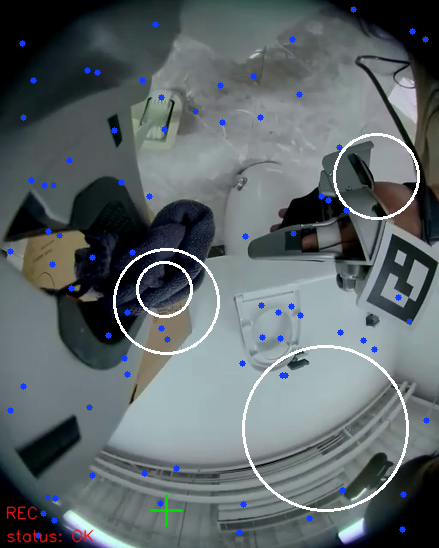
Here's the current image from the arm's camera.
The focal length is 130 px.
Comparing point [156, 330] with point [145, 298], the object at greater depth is point [156, 330].
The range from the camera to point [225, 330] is 928 millimetres.
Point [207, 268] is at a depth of 1014 millimetres.
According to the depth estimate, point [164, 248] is 78 millimetres from the camera.
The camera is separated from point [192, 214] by 86 millimetres.
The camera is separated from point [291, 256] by 114 millimetres.
